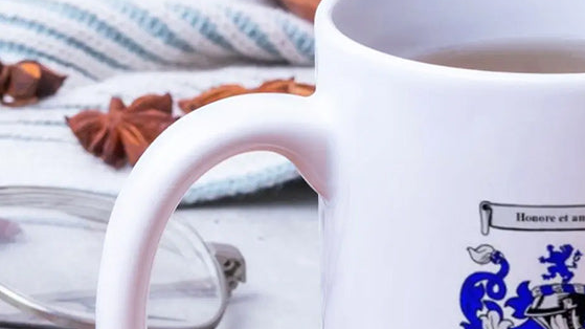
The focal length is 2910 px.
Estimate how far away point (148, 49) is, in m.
0.646
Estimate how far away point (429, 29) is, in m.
0.456
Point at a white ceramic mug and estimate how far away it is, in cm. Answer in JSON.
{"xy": [523, 289], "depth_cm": 42.4}
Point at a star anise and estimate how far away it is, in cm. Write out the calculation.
Pixel: (241, 89)
Edges: (178, 102), (312, 84)
Size in pixels = sqrt((312 - 178)**2 + (102 - 84)**2) = 135 px
Actual size ~ 2.8 cm
Depth = focal length * actual size / size in pixels = 2910 * 2.8 / 135 = 60.4 cm
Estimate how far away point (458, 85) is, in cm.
42.3
